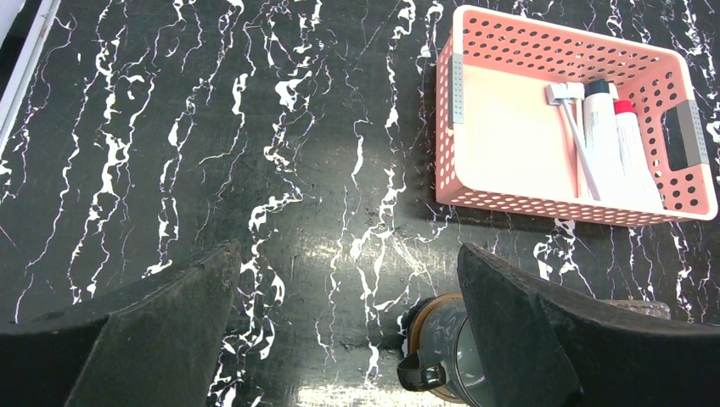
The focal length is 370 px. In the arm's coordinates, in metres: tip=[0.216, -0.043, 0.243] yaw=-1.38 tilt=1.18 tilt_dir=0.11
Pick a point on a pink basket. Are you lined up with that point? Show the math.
Pink basket: at (506, 163)
Spot straight below the gripper: (308, 289)
Gap right in the picture ≈ 0.233 m
Gap up in the picture ≈ 0.153 m
Picture right, in the arm's axes = (cos(yaw), sin(yaw)) = (cos(-1.38), sin(-1.38)) = (0.190, -0.982)
Picture up, in the arm's axes = (-sin(yaw), cos(yaw)) = (0.982, 0.190)
Move = gap right * picture right + gap up * picture up = 0.233 * (0.190, -0.982) + 0.153 * (0.982, 0.190) = (0.195, -0.200) m
Target = tip + move = (0.216, -0.043) + (0.195, -0.200) = (0.411, -0.243) m
Length of the move = sqrt(0.195^2 + (-0.200)^2) = 0.279 m
Lined up (within 0.02 m)? 0.279 >= 0.02, so no
